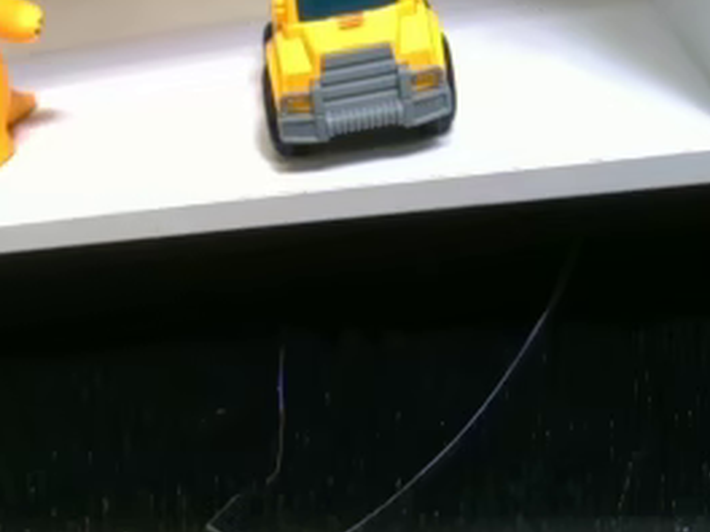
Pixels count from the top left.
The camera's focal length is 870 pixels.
* **the point at column 434, row 90 range from camera:** 29 centimetres
* **the point at column 68, row 278 to the point at column 434, row 90 straight line:** 24 centimetres
* **the point at column 708, row 143 distance from viewpoint:** 29 centimetres
